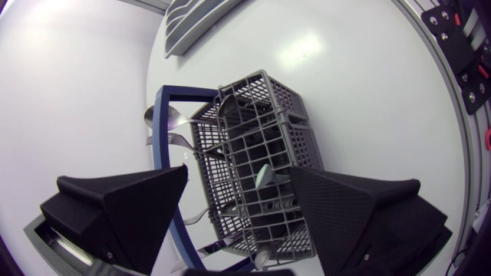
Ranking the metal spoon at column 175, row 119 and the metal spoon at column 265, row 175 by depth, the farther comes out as the metal spoon at column 175, row 119.
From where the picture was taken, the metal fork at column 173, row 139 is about 9.5 in away.
